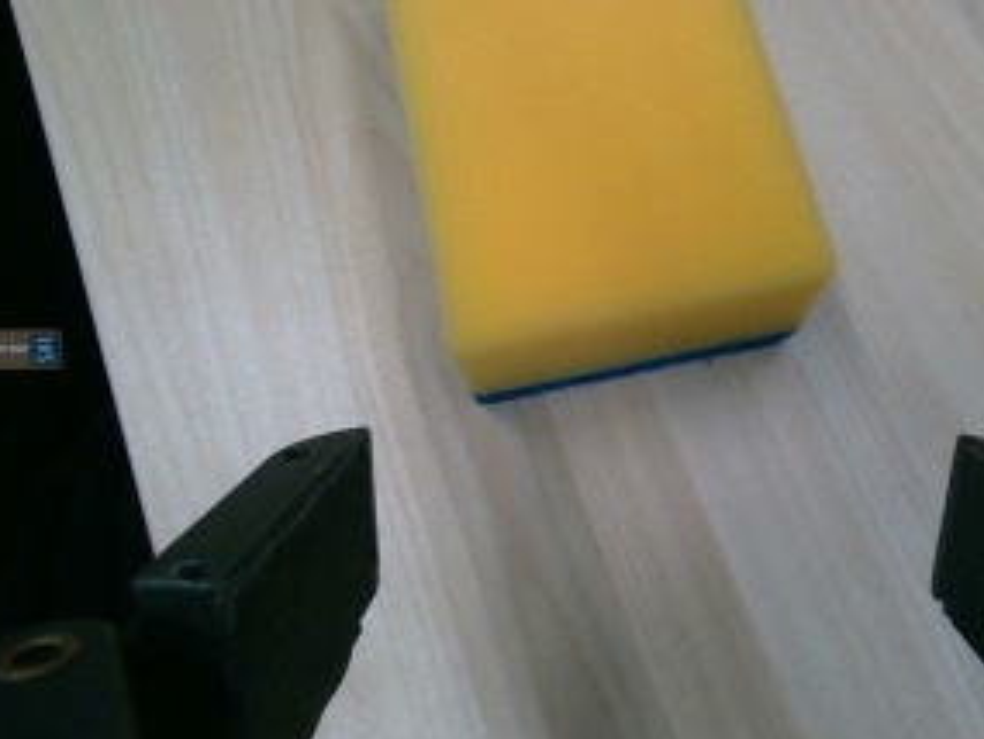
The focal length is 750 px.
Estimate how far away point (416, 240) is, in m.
0.17
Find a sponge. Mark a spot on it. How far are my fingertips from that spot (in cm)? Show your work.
Where the fingertips would meet: at (641, 457), depth ≈ 11.2 cm
Sponge: at (612, 170), depth ≈ 13.5 cm
Ahead = object depth - fingertip depth = 13.5 - 11.2 = 2.3 cm
Right of the fingertips ≈ -0.3 cm
Down from the fingertips ≈ -5.0 cm
Straight-line distance = √(ahead² + right² + down²) = √(2.3² + (-0.3)² + (-5.0)²) = 5.5 cm
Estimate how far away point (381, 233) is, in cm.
16.9
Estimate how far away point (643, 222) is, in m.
0.13
